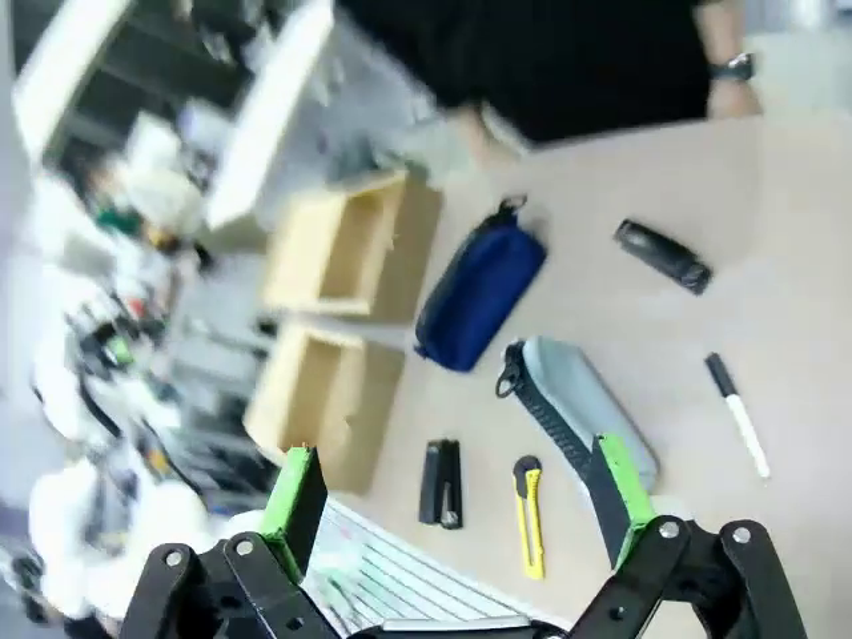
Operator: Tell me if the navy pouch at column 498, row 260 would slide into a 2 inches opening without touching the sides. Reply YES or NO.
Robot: NO
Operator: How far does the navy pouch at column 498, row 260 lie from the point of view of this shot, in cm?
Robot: 60.3
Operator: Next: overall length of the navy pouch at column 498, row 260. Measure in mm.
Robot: 204
